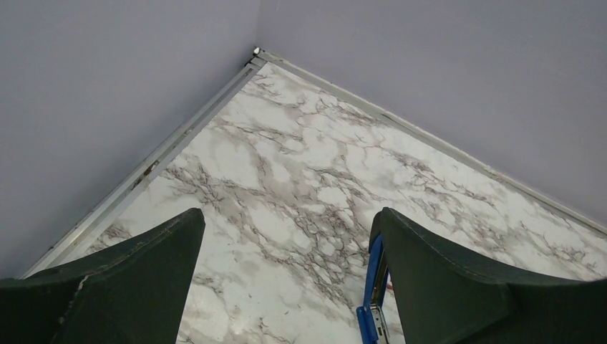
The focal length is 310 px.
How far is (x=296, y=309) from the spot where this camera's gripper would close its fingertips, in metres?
0.329

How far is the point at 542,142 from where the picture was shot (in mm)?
631

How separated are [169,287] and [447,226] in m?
0.571

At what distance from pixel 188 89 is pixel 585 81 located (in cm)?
69.5

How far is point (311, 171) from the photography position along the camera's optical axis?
1.866ft

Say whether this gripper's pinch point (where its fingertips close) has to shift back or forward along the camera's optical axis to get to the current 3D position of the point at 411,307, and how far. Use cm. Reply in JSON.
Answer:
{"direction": "back", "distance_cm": 4.1}

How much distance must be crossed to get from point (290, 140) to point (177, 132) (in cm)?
20.7

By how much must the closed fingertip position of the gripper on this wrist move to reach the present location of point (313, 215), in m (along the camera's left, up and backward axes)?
(-0.020, -0.047, -0.371)

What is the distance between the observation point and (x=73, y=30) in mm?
311

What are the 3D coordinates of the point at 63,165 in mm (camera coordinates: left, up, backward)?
(300, 13, -378)

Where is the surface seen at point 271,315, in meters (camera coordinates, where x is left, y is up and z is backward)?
(0.047, -0.190, -0.419)

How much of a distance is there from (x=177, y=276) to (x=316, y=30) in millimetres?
648

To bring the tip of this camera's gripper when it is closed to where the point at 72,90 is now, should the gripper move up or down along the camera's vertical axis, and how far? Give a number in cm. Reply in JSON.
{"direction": "up", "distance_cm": 11.4}

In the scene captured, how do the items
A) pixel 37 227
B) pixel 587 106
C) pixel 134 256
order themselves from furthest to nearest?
pixel 587 106, pixel 37 227, pixel 134 256

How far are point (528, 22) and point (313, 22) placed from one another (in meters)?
0.386

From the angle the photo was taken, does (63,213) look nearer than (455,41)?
Yes

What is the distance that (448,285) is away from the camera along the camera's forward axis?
0.264 ft

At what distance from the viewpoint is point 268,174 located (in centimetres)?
54.2

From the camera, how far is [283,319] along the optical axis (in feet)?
1.378

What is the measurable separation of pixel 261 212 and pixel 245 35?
16.08 inches

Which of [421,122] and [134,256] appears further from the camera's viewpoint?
[421,122]

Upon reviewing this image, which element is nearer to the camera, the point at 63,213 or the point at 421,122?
the point at 63,213

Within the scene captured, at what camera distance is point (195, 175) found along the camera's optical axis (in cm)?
50.3

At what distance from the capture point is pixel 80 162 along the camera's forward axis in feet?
1.310

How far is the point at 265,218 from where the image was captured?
1.623ft

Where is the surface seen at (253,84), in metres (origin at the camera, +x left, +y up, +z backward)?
(0.111, 0.192, -0.654)

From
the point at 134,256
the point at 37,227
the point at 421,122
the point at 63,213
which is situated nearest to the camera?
the point at 134,256
